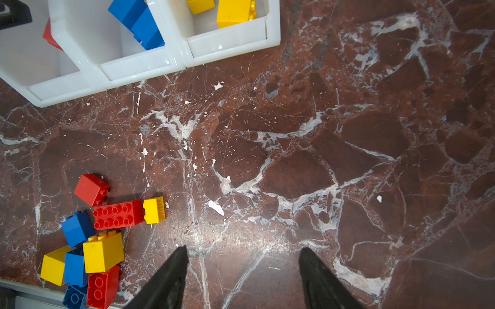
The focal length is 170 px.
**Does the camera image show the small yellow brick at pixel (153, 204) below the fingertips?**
Nope.

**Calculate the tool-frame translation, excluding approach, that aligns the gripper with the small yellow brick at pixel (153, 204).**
11.9 cm to the left and 7.8 cm down.

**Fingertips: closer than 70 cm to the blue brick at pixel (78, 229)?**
Yep.

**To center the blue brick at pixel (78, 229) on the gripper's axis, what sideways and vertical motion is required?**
24.3 cm to the left and 12.3 cm down.

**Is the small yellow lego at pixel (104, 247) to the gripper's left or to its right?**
Left.

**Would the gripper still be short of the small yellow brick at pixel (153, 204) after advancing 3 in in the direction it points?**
Yep.

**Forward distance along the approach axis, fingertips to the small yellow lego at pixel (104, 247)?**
10.0 cm.

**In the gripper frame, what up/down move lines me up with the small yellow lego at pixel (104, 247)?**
12.5 cm down.

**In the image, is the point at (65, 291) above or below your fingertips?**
Below.

